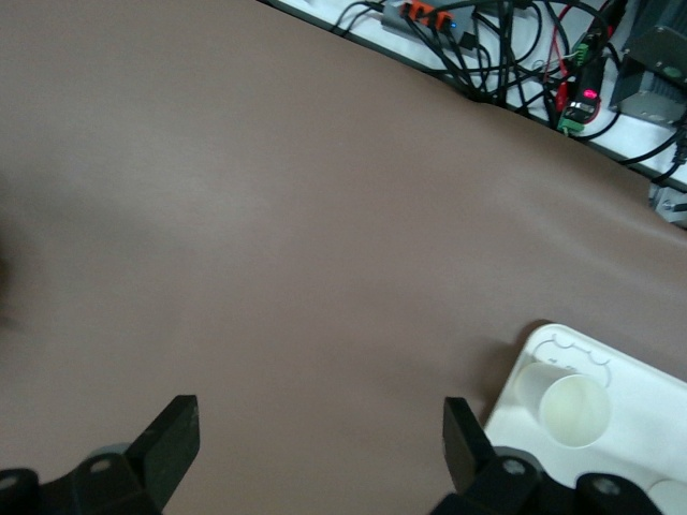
Q1. From where this photo was taken, how far away is the spot at pixel (329, 373)? [cm] Just the number.
A1. 49.1

Q2. Work out how far the tray at (643, 429) is from the camera's viewpoint. [cm] Just the number.
A2. 50.6

Q3. how far away is the spot at pixel (483, 86) from the camera in this shot
[cm] Just the number.
A3. 48.7

Q4. How far is the spot at pixel (575, 237) from me, looking through this camera? [cm] Just the number.
A4. 49.7

